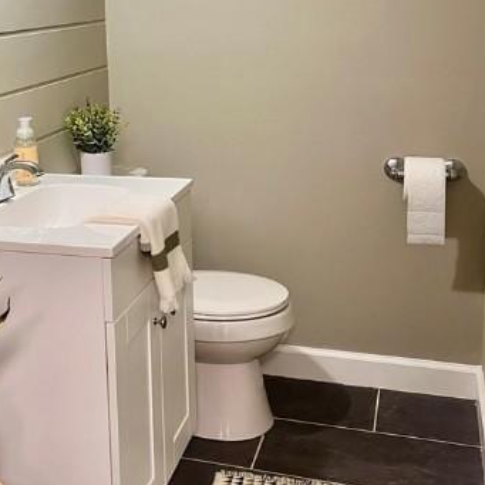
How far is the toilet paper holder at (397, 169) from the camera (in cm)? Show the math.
Opposite edges: (383, 171), (466, 171)
Actual span ≈ 26.2 cm
Span in the image = 466 − 383 = 83 px
Focal length ≈ 870 px
Distance from the camera = focal length × actual span / span in the image = 870 × 26.2 / 83 = 274.6 cm
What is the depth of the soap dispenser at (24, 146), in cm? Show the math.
Opposite edges: (25, 116), (27, 184)
Actual span ≈ 18.9 cm
Span in the image = √((27 − 25)² + (184 − 116)²) = 68 px
Distance from the camera = focal length × actual span / span in the image = 870 × 18.9 / 68 = 241.8 cm
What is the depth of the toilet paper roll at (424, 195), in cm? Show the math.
Opposite edges: (425, 157), (423, 245)
Actual span ≈ 26.9 cm
Span in the image = √((425 − 423)² + (245 − 157)²) = 88 px
Distance from the camera = focal length × actual span / span in the image = 870 × 26.9 / 88 = 265.9 cm
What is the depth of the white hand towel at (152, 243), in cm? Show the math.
Opposite edges: (98, 212), (177, 311)
Actual span ≈ 29.1 cm
Span in the image = √((177 − 98)² + (311 − 212)²) = 127 px
Distance from the camera = focal length × actual span / span in the image = 870 × 29.1 / 127 = 199.3 cm
